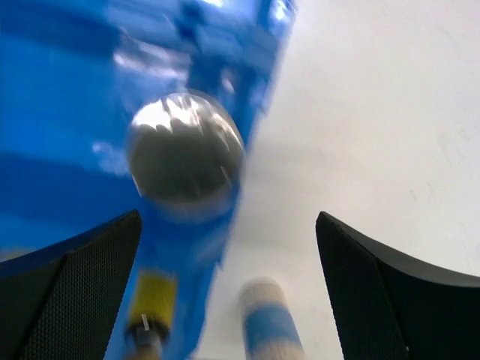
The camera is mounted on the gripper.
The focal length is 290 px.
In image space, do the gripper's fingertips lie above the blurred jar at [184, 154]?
no
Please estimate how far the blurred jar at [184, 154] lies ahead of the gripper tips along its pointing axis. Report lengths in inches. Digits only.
0.9
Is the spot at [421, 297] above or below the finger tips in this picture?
below
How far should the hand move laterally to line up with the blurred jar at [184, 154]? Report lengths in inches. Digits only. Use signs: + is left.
0.9
